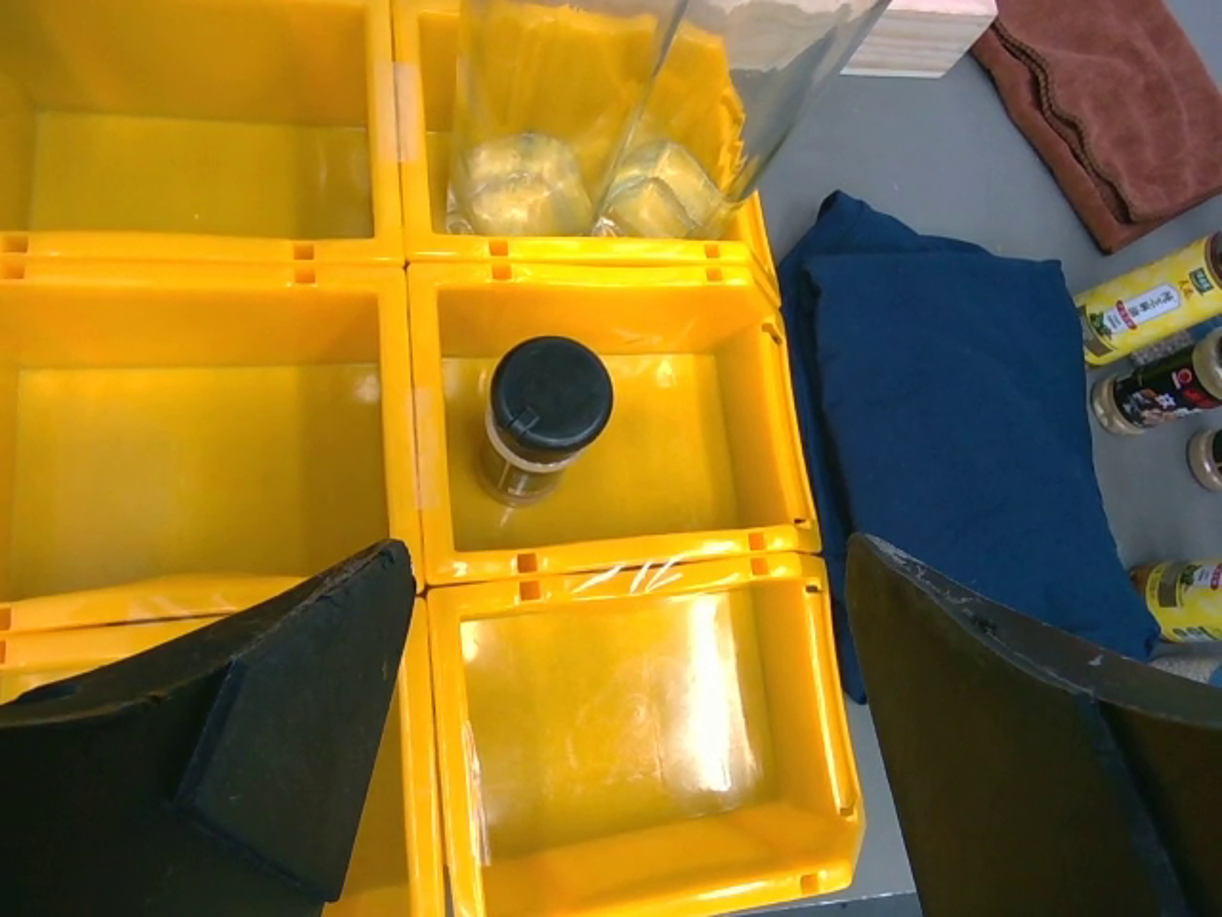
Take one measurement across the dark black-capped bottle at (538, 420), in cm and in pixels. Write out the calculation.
True size: about 3.7 cm
Edge pixels: (491, 380), (579, 454)
Size in the image = sqrt((579 - 491)^2 + (454 - 380)^2) = 115 px
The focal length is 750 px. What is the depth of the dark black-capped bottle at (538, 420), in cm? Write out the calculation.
Distance = focal length * true size / size in the image = 750 * 3.7 / 115 = 24.1 cm
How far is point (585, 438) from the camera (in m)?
0.247
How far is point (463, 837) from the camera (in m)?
0.236
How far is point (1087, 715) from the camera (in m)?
0.068
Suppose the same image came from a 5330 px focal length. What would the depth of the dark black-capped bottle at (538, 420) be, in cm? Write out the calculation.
Distance = focal length * true size / size in the image = 5330 * 3.7 / 115 = 171.5 cm
